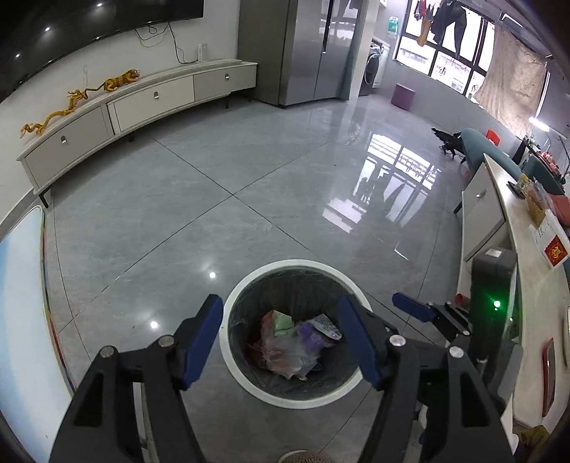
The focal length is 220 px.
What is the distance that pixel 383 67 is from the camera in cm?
227.1

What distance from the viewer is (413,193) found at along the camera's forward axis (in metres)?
1.03

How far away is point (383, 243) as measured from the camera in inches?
30.83

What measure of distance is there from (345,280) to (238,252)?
1.350ft

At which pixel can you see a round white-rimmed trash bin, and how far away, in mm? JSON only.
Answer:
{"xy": [246, 281], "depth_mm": 345}

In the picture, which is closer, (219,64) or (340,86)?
(219,64)

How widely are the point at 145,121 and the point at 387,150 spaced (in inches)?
64.00

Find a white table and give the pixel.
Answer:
(527, 256)

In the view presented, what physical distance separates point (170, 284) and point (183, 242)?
161 mm

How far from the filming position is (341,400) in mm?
440

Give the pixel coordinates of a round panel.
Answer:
[25, 303]

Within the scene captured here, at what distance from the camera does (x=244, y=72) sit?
132.8 centimetres

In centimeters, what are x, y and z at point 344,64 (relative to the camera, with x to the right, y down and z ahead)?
(62.6, -175.7, 161.1)

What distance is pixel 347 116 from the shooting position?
1.63m

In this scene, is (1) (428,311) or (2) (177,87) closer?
(1) (428,311)

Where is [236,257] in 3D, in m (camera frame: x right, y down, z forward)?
(-0.144, 0.056, 0.677)

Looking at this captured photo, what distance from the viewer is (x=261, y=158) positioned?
3.418 feet

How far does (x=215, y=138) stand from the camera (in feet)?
3.74

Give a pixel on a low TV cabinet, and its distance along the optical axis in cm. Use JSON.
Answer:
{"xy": [143, 107], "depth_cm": 95.4}

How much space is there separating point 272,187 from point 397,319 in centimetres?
69.7

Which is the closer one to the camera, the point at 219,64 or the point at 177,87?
the point at 177,87
